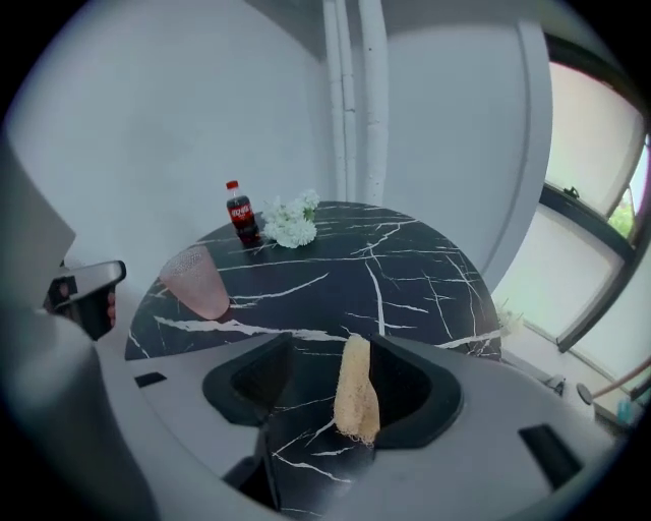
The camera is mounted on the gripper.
[INFO] pixel (462, 248) depth value: 61.0 cm
[INFO] closer to viewer pixel (412, 180) vs pixel (342, 262): pixel (342, 262)
[INFO] pixel (269, 226) distance from viewpoint: 35.4 cm
[INFO] measured distance pixel (412, 180) to pixel (269, 226): 63.1 cm
[INFO] measured depth of pixel (228, 302): 22.3 cm
[INFO] depth at pixel (441, 294): 21.0 cm
